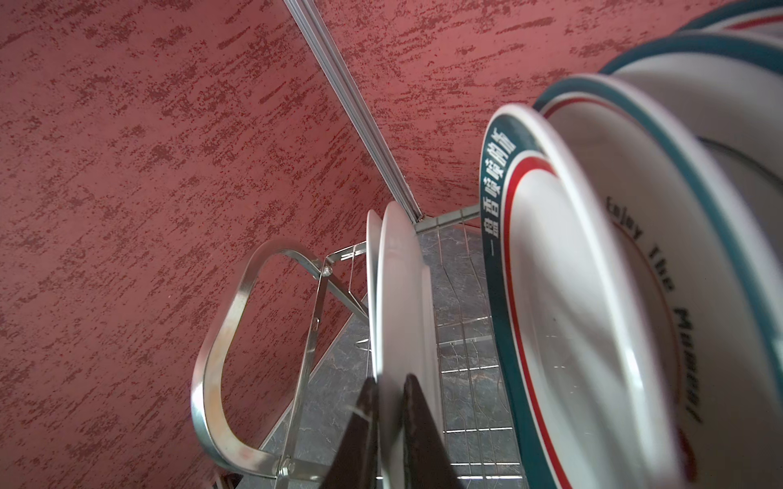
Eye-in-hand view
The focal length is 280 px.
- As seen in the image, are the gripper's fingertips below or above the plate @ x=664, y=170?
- Below
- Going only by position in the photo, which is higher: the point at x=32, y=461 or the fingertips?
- The fingertips
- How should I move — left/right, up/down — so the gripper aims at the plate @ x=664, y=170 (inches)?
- Right by 2.6 inches, up by 2.8 inches
